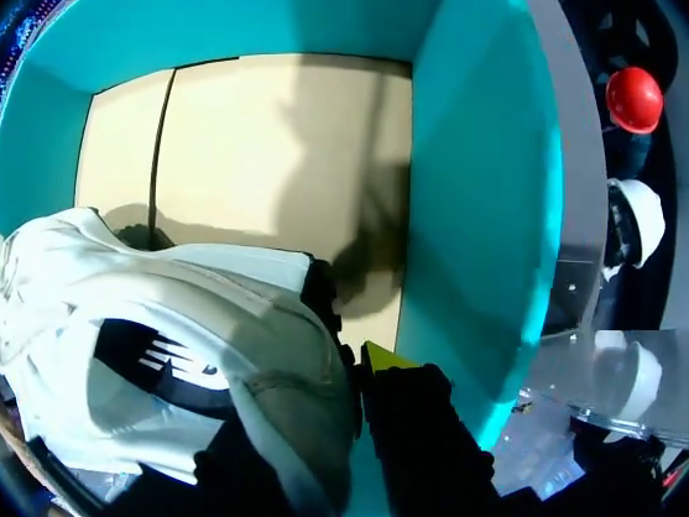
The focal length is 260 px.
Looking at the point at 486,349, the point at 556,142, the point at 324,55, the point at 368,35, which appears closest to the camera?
the point at 556,142

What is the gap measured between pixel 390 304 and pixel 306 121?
153mm

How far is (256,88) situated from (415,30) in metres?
0.128

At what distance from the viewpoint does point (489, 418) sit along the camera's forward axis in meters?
0.068

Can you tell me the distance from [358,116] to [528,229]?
155 mm

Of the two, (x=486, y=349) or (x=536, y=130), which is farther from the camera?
(x=486, y=349)

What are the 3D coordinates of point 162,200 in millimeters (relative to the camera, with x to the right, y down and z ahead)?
(-154, -46, 179)

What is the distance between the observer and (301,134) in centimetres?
17.5

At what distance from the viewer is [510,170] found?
0.068 m

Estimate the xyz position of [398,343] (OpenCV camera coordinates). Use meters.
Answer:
(0.042, 0.067, 0.197)

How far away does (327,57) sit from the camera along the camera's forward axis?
163mm

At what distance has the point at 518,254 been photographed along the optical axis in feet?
0.216

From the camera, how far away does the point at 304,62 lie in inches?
6.43

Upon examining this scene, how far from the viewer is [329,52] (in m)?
0.160

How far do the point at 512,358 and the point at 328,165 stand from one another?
0.164 meters

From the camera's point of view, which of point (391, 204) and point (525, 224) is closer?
point (525, 224)

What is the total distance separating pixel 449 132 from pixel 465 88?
0.088 ft

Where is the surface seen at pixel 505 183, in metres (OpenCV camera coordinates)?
(0.053, -0.024, 0.072)

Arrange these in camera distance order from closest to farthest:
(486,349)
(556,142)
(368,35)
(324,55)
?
1. (556,142)
2. (486,349)
3. (368,35)
4. (324,55)

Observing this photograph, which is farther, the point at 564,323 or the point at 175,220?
the point at 564,323

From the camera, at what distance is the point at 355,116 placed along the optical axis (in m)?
0.174

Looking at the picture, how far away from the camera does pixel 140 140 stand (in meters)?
0.166

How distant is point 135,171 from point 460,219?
0.843 ft
